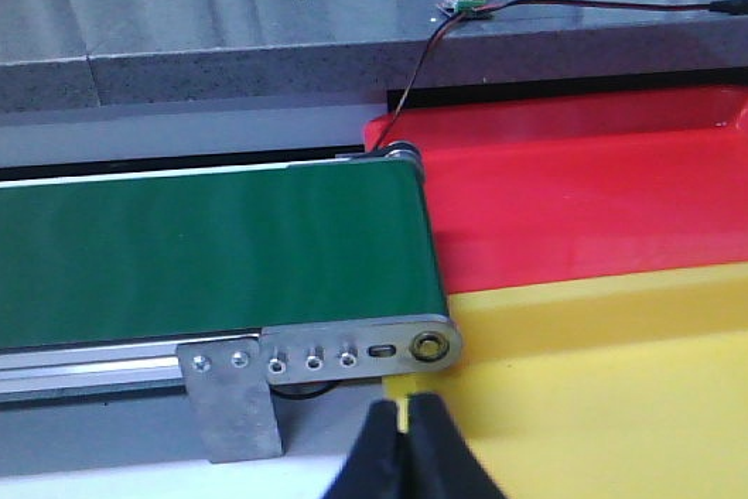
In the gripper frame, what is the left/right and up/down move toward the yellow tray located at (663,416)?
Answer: right 11.6 cm and down 10.8 cm
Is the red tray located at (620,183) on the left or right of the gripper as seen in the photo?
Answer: right
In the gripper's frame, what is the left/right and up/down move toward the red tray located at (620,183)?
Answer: right 15.6 cm and down 5.5 cm
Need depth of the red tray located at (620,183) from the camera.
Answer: approx. 51.6 cm
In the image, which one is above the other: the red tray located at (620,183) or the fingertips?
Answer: the red tray located at (620,183)
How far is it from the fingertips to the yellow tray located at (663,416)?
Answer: approx. 23.9 cm
